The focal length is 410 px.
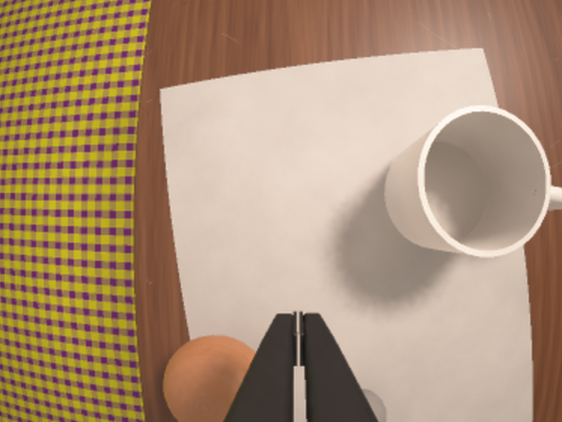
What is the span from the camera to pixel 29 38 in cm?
128.9

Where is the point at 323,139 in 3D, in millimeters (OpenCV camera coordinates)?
(29, -49, 274)

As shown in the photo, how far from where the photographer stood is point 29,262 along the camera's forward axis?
1.253 metres

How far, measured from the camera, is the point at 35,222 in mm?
1256

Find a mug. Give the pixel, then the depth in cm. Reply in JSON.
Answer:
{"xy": [472, 184], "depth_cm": 26.3}

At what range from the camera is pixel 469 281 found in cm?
26.5

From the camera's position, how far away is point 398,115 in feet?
0.891

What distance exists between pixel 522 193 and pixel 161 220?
0.236 meters

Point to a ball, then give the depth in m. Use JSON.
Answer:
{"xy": [205, 382], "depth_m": 0.209}

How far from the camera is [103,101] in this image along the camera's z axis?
49.50 inches

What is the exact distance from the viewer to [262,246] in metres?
0.273

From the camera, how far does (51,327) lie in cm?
124.0

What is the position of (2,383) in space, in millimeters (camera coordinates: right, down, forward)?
(-1090, 694, 1245)
